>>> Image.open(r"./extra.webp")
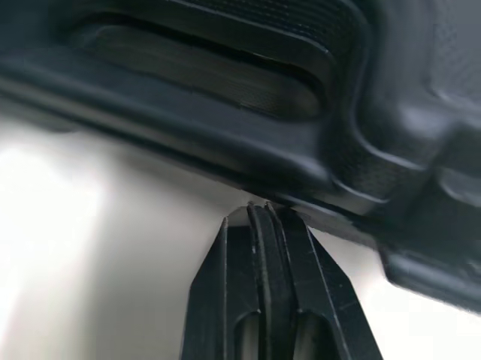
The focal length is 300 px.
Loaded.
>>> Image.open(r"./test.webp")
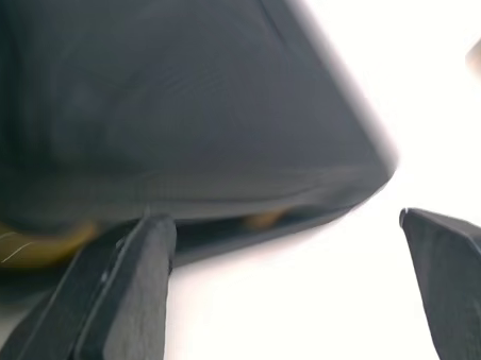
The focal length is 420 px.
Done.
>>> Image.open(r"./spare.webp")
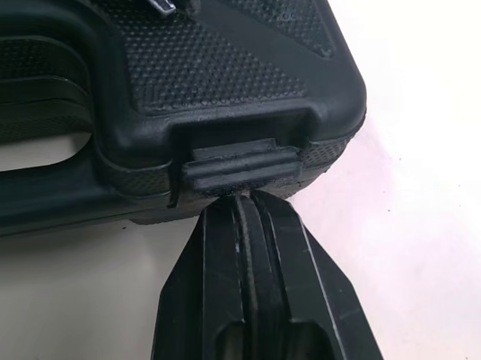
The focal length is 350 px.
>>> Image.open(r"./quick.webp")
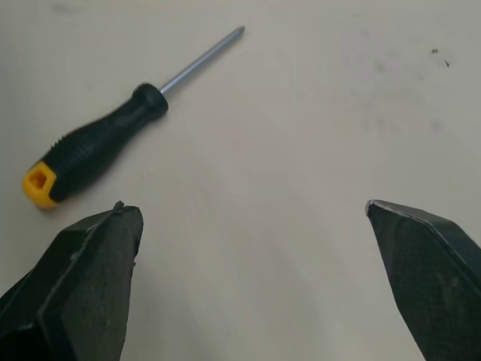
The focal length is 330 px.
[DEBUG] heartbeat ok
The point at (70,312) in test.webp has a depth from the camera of 2.4 inches.
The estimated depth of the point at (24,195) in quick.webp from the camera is 6.8 inches.
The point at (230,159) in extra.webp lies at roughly 2.6 inches from the camera.
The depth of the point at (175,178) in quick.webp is 7.0 inches.
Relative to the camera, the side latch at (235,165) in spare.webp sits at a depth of 3.2 inches.
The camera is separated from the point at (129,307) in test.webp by 2.6 inches.
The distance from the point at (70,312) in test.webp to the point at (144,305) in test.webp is 0.6 inches.
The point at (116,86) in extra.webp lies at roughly 2.5 inches from the camera.
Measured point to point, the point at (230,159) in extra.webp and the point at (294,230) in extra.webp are 0.9 inches apart.
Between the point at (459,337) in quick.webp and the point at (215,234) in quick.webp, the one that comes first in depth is the point at (459,337) in quick.webp.
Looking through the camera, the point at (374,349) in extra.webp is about 2.1 inches away.
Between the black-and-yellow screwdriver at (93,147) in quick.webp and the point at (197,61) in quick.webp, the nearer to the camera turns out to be the black-and-yellow screwdriver at (93,147) in quick.webp.
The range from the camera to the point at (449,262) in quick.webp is 2.5 inches.
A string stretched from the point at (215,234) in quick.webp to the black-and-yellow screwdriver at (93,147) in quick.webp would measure 3.0 inches.
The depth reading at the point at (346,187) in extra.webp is 2.4 inches.
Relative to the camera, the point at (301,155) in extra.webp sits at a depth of 2.4 inches.
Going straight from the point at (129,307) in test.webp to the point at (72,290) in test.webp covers 0.4 inches.
